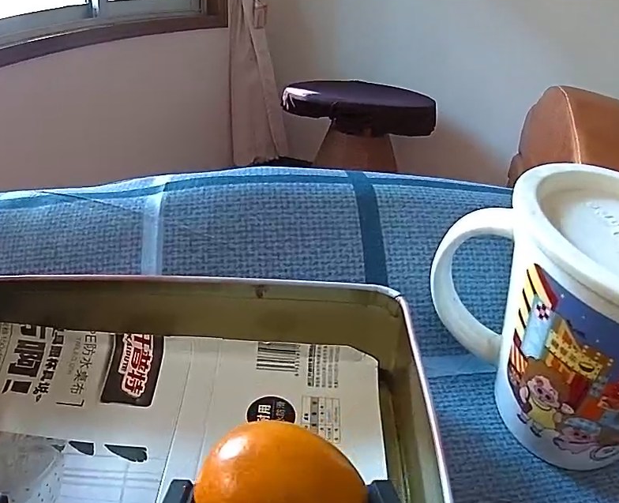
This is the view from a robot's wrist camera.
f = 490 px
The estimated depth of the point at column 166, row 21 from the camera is 172 cm.
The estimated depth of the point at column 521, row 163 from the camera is 170 cm.
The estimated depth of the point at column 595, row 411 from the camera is 14 cm.
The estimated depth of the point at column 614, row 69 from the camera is 177 cm.
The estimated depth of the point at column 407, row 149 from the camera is 235 cm.
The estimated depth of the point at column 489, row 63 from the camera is 202 cm.
